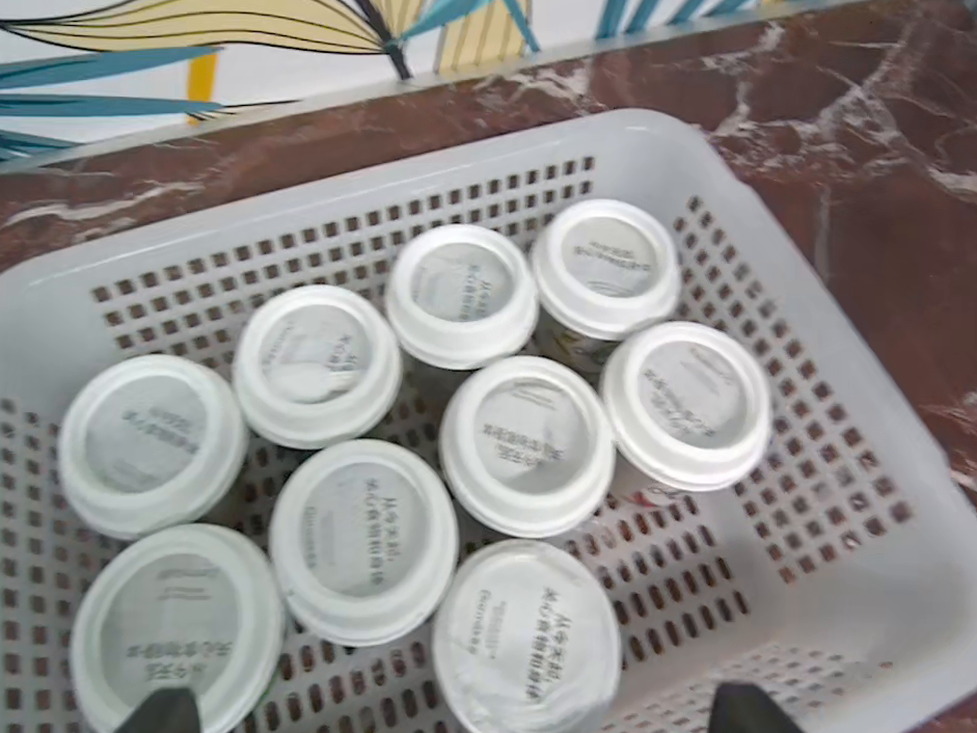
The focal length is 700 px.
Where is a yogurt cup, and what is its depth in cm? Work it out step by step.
Location: (365, 531)
Edges: (274, 573), (454, 512)
Size in pixels = √((454 - 274)² + (573 - 512)²) = 190 px
Real size ≈ 6.9 cm
Distance from the camera = focal length × real size / size in pixels = 700 × 6.9 / 190 = 25.4 cm
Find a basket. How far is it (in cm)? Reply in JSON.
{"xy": [822, 582], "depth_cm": 30.4}
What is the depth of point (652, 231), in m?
0.35
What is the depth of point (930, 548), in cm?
26.0
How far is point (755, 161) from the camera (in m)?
0.49
